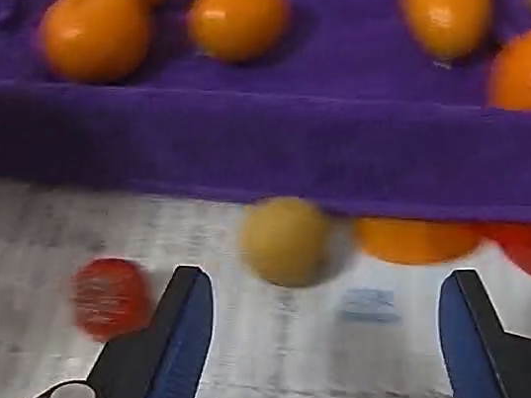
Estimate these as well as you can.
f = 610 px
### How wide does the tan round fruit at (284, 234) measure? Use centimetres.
About 2.4 centimetres.

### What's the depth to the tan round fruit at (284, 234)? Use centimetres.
About 16.0 centimetres.

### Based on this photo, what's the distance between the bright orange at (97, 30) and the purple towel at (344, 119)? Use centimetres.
About 10.2 centimetres.

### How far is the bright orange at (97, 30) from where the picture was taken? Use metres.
About 0.208 metres.

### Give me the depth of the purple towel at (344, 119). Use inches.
About 6.6 inches.

